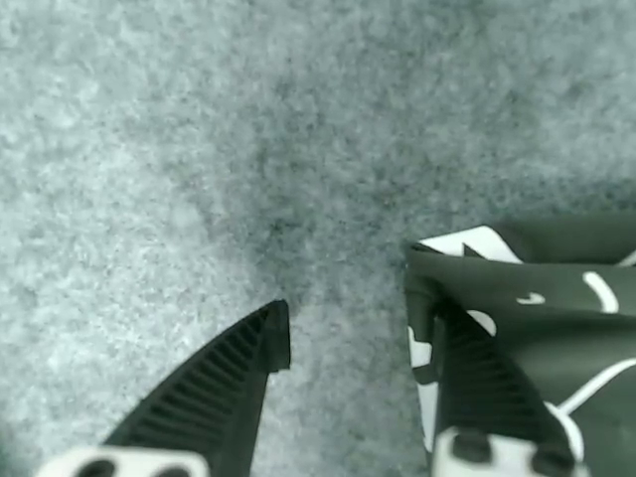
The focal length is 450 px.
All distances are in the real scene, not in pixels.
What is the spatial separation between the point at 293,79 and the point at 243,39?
0.014 m

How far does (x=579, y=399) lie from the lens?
0.384ft

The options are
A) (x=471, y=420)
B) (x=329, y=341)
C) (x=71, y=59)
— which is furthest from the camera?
(x=329, y=341)

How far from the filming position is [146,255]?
0.393 ft

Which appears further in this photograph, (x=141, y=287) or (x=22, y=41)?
(x=141, y=287)

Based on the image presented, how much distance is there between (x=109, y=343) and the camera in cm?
12.8

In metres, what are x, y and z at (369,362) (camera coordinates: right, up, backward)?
(0.016, -0.036, -0.132)

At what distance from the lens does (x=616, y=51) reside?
0.105 metres

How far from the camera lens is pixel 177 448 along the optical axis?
0.079m

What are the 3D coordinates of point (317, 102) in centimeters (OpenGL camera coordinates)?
(0.0, 3.3, -10.8)

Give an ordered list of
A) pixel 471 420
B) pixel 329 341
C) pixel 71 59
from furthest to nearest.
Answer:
pixel 329 341, pixel 71 59, pixel 471 420

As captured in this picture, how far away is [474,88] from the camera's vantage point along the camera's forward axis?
107 millimetres

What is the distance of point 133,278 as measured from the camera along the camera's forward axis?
12.2 centimetres

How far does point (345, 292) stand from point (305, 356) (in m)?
0.023

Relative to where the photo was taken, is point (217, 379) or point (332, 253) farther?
point (332, 253)

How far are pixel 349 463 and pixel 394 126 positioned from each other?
0.105 meters

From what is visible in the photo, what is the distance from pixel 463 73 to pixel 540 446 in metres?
0.080

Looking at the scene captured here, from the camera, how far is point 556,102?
109 mm

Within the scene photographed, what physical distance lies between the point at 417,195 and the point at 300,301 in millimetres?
43

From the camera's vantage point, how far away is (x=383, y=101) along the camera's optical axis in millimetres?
108

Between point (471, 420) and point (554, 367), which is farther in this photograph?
point (554, 367)

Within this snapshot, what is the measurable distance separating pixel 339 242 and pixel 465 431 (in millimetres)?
56

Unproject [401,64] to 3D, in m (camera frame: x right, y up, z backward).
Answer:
(0.020, 0.041, -0.105)
